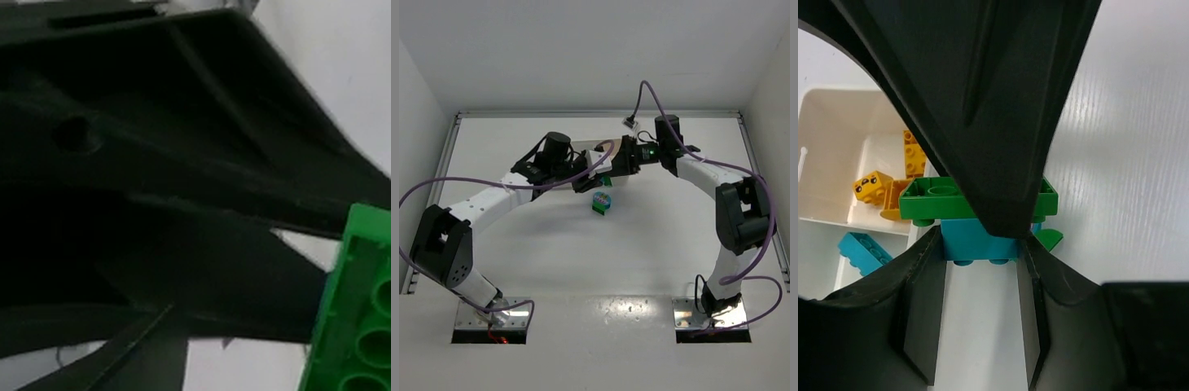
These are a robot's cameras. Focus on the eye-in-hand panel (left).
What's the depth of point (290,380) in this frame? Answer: 513 millimeters.
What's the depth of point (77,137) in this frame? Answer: 141 millimeters.
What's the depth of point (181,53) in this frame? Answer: 161 millimeters.
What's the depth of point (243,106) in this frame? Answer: 165 millimeters.
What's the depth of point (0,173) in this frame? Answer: 141 millimeters.
